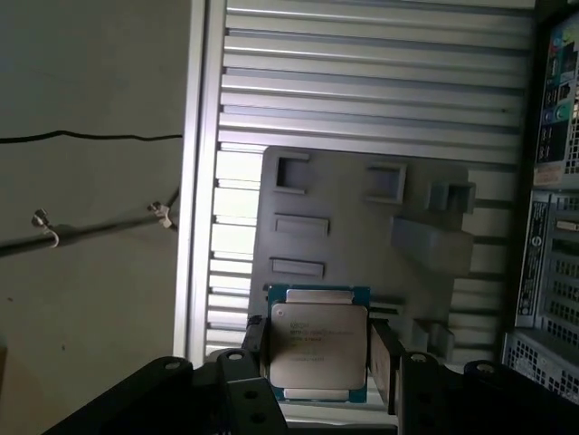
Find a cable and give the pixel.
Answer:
(90, 137)

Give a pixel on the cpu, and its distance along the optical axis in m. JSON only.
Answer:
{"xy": [317, 343], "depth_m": 0.157}

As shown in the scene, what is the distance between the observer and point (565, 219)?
33.6cm

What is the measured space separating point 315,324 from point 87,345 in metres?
1.39

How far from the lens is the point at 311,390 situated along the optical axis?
158 mm

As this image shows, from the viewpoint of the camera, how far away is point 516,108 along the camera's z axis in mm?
371

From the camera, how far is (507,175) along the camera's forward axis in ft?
1.24

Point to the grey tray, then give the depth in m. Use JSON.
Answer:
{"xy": [363, 235], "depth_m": 0.380}

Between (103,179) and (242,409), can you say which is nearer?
(242,409)

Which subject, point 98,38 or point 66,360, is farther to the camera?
point 66,360

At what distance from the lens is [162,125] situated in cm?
118.4

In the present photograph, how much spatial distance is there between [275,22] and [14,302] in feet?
4.58

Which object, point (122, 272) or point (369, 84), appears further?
point (122, 272)

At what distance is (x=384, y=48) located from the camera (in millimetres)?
370

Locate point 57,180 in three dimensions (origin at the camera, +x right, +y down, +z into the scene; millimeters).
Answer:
(-795, -140, 1208)

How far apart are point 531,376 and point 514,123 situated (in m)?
0.25

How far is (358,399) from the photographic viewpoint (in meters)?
0.16

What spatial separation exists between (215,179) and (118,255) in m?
0.99

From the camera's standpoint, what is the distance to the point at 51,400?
1299mm

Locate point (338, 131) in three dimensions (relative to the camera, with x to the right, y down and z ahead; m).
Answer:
(0.051, -0.095, 0.379)
